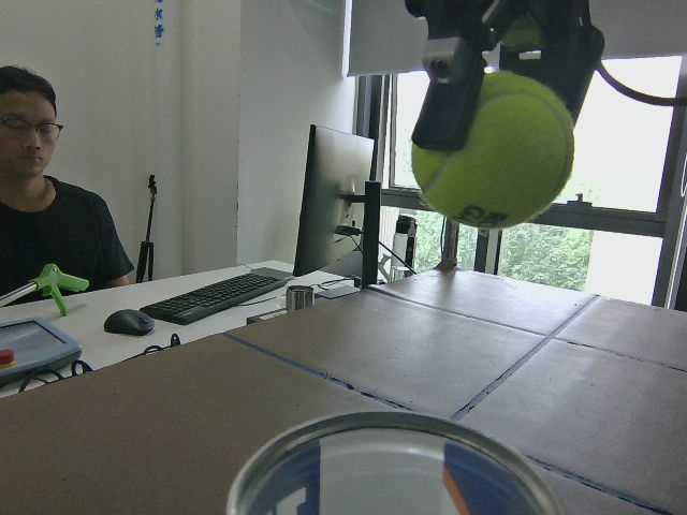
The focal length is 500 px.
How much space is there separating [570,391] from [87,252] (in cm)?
128.9

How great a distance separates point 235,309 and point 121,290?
35.5 cm

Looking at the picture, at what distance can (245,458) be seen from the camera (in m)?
0.48

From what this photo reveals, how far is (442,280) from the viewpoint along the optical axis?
1.26m

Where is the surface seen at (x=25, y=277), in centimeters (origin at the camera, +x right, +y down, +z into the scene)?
(-83.7, 4.4, 130.7)

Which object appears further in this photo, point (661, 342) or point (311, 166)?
point (311, 166)

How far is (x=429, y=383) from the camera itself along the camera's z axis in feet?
2.18

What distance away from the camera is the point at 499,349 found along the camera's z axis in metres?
0.81

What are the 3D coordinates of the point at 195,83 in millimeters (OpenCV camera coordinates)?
(-724, -867, 2439)

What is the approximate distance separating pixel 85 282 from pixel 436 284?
33.81 inches

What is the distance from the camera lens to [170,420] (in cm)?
54.0

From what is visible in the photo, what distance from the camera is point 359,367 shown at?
2.320 feet

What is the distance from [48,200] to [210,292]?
516 millimetres

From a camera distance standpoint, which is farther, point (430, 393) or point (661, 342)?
point (661, 342)

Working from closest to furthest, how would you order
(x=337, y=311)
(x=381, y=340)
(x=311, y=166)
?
(x=381, y=340)
(x=337, y=311)
(x=311, y=166)

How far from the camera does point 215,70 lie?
2368 mm

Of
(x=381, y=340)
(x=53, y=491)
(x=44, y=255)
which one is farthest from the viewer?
(x=44, y=255)

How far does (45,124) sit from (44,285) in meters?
0.47

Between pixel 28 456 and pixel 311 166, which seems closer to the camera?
pixel 28 456

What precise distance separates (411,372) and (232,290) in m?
0.78

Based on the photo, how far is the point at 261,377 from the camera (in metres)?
0.66

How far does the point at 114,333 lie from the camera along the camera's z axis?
1.04 metres

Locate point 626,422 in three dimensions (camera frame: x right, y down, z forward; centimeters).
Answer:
(33.4, 19.1, 58.9)
